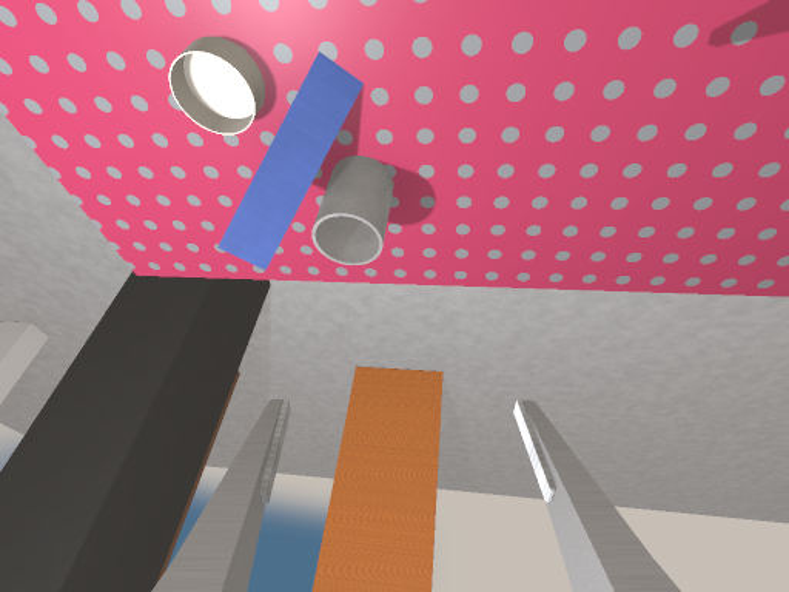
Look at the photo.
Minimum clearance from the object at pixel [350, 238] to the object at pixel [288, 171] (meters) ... 0.019
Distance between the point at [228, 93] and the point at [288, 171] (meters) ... 0.096
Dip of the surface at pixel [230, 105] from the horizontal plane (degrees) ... 0
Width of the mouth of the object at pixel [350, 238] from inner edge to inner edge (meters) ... 0.058
